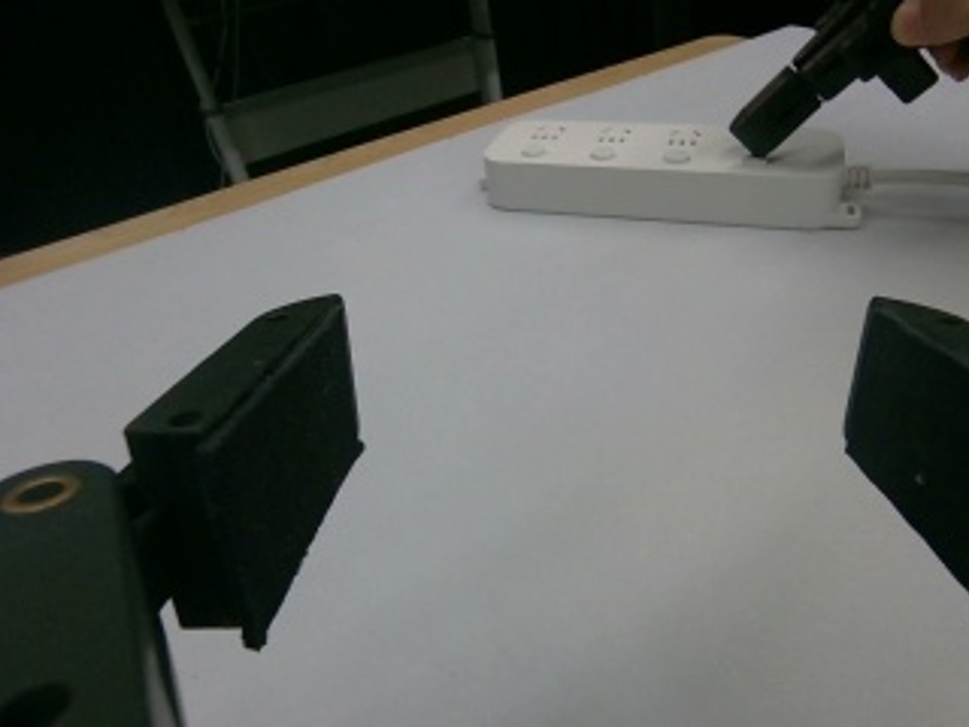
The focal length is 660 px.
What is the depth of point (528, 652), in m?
0.19
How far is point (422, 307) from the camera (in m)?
0.33
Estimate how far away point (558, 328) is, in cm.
31.0
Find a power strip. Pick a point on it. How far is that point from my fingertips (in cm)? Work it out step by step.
Where the fingertips would meet: pixel (616, 375), depth ≈ 11.2 cm
Power strip: pixel (676, 174), depth ≈ 36.1 cm
Forward = object depth − fingertip depth = 36.1 − 11.2 = 24.9 cm
Right of the fingertips ≈ 5.6 cm
Down from the fingertips ≈ -10.6 cm
Distance = √(forward² + right² + down²) = √(24.9² + 5.6² + (-10.6)²) = 27.6 cm
